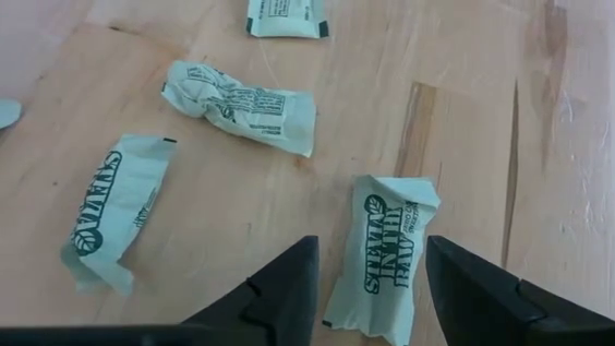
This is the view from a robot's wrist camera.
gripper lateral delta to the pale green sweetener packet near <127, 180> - left 7.8 cm
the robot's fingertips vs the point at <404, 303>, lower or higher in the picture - higher
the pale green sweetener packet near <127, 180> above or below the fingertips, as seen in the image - above
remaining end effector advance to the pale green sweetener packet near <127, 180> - 0.7 cm
